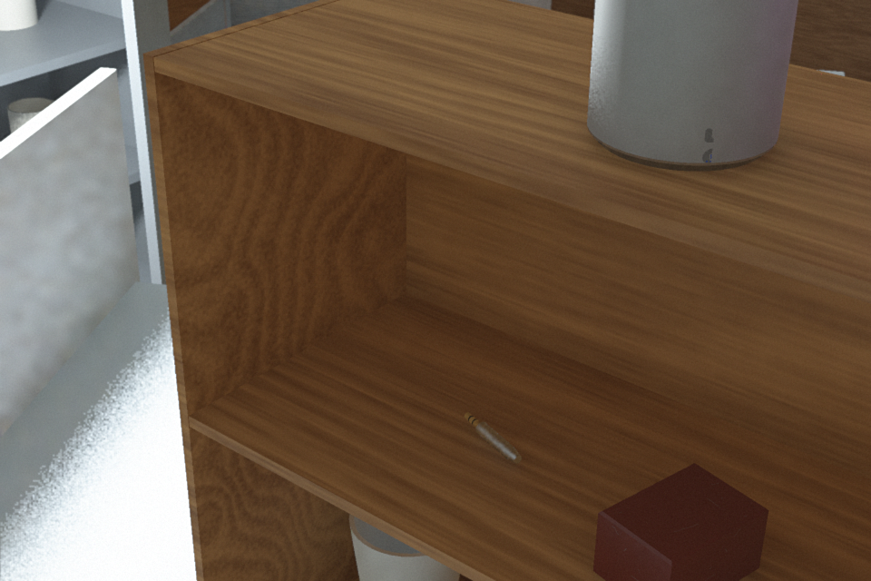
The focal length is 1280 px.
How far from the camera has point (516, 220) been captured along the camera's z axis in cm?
72.5

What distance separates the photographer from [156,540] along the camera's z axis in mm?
1211

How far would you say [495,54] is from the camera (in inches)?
23.51

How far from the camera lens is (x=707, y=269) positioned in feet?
2.150

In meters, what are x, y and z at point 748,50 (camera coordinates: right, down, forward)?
(0.111, -0.085, 0.454)

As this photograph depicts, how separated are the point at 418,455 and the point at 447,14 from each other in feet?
0.738

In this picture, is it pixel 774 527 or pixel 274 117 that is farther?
pixel 274 117

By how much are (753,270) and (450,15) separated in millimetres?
199

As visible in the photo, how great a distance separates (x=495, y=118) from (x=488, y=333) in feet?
0.841

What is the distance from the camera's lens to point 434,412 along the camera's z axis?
0.688 metres

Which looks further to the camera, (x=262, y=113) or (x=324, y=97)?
(x=262, y=113)

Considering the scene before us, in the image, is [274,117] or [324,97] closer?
[324,97]

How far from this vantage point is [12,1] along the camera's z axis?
206.9 centimetres

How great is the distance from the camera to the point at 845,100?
54.8cm

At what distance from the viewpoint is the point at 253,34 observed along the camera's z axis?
2.039 ft

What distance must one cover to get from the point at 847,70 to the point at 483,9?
4.227 meters

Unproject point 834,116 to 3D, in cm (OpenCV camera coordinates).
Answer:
(16.5, -7.2, 53.0)
